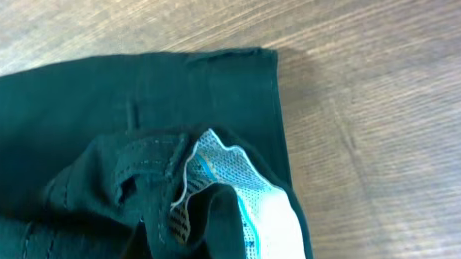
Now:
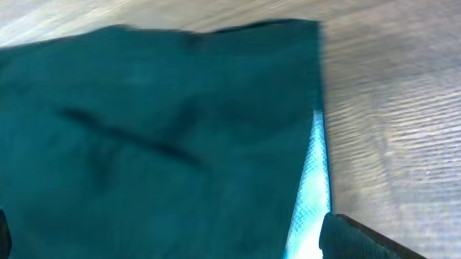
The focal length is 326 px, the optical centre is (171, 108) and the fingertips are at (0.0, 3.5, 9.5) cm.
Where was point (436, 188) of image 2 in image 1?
[402, 181]
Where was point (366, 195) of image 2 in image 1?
[341, 193]
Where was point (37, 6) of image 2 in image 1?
[21, 36]
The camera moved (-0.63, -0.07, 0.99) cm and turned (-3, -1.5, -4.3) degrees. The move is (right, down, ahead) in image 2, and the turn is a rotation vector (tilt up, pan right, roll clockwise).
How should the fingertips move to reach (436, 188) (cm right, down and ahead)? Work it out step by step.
In image 1: (402, 181)
Lens distortion: small
Without the rotation = (402, 181) rotated by (3, 1.5, 4.3) degrees = (407, 182)
Disparity in x = 407 - 436 = -29 px
Pixels from centre = 407 - 171 = 236 px
Depth = (focal length * move right - pixels from centre * move ahead) / disparity = (326 * (-0.63) - 236 * 0.99) / (-29) = (-205.38 - 233.64) / (-29) = -439.02 / (-29) = 15.1 cm
Right of the camera = (x - centre x) * depth / focal length = (436 - 171) * 15.1 / 326 = 12.3 cm
Down from the camera = (y - centre y) * depth / focal length = (188 - 108) * 15.1 / 326 = 3.7 cm
Offset = (right, down, depth) - fingertips = (12.3, 3.7, 15.1) - (0.0, 3.5, 9.5) = (12.3, 0.2, 5.6) cm
Is that point where the fingertips would close? no
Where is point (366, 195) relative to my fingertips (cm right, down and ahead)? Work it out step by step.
In image 1: (341, 193)
Lens distortion: small
Without the rotation = (341, 193) rotated by (3, 1.5, 4.3) degrees = (343, 189)
Disparity in x = 343 - 366 = -23 px
Pixels from centre = 343 - 171 = 172 px
Depth = (focal length * move right - pixels from centre * move ahead) / disparity = (326 * (-0.63) - 172 * 0.99) / (-23) = (-205.38 - 170.28) / (-23) = -375.66 / (-23) = 16.3 cm
Right of the camera = (x - centre x) * depth / focal length = (366 - 171) * 16.3 / 326 = 9.8 cm
Down from the camera = (y - centre y) * depth / focal length = (195 - 108) * 16.3 / 326 = 4.4 cm
Offset = (right, down, depth) - fingertips = (9.8, 4.4, 16.3) - (0.0, 3.5, 9.5) = (9.8, 0.9, 6.8) cm
Is that point where the fingertips would close? no
